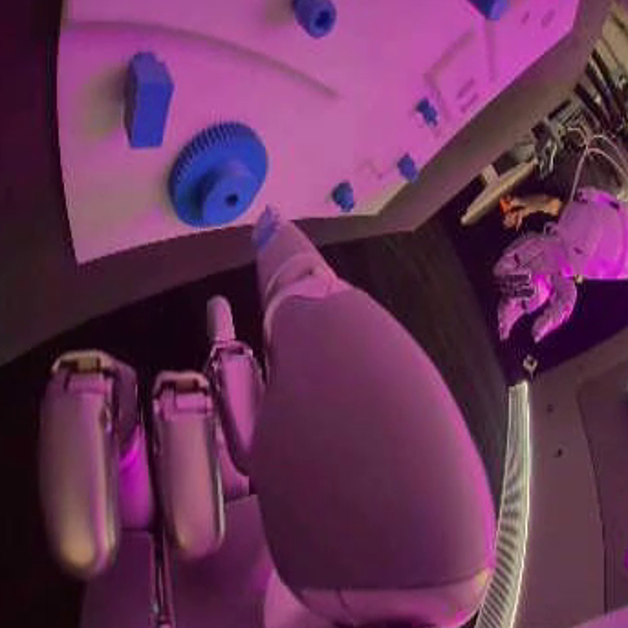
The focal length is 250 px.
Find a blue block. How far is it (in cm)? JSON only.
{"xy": [147, 101], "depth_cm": 5.6}
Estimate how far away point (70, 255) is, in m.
0.112
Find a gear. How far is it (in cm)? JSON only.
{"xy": [218, 174], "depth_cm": 11.6}
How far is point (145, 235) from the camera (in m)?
0.142
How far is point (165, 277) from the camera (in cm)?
20.4
